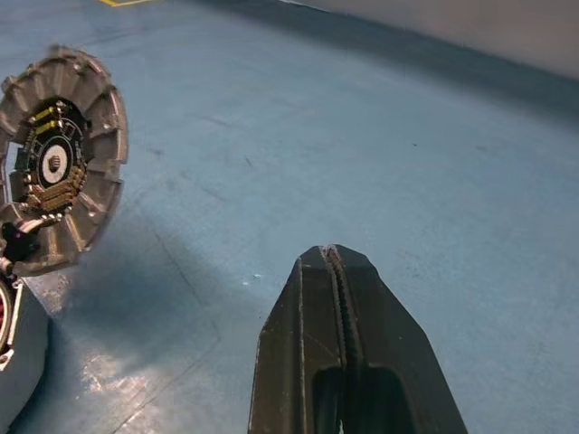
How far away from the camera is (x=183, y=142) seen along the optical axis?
0.943 feet

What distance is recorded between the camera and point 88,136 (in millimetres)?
139

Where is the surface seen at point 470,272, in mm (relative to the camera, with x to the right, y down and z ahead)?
(105, 31, 203)

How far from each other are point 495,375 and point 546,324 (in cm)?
4.7

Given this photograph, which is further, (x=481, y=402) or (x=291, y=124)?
(x=291, y=124)

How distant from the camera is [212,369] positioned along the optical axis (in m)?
0.156

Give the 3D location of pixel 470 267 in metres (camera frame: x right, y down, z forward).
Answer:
(0.107, 0.028, 0.207)

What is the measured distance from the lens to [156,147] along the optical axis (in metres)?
0.280

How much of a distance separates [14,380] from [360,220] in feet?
0.616

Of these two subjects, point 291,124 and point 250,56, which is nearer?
point 291,124

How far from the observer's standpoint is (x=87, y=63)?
0.450 feet

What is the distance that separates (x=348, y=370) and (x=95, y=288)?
16.3 cm

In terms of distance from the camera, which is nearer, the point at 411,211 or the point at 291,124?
the point at 411,211

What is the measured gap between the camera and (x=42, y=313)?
0.512ft

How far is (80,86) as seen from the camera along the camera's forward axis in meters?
0.140

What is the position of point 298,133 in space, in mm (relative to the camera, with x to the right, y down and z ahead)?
(9, -73, 305)

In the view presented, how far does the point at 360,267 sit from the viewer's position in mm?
83

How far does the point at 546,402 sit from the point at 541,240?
0.110 m

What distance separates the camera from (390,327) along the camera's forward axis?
2.65 inches

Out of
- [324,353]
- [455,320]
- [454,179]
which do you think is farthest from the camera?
[454,179]

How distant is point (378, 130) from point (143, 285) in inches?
9.15

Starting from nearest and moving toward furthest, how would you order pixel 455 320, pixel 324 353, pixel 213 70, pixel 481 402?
pixel 324 353 < pixel 481 402 < pixel 455 320 < pixel 213 70
